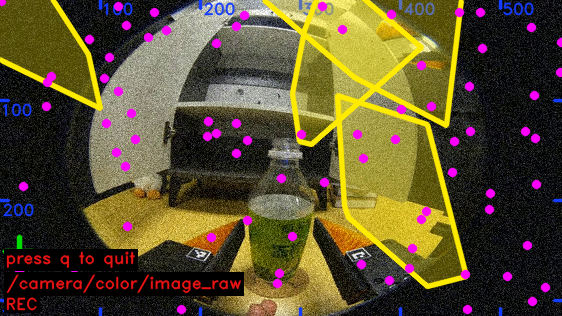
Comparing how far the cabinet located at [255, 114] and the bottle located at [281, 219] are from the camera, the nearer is the bottle.
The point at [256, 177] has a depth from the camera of 35.2 centimetres.
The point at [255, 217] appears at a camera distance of 11.0 centimetres.
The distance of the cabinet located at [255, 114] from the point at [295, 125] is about 17.8 centimetres.
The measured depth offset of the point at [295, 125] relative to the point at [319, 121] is 10.7 centimetres.
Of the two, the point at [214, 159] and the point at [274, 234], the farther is the point at [214, 159].
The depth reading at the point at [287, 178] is 11.9 centimetres.
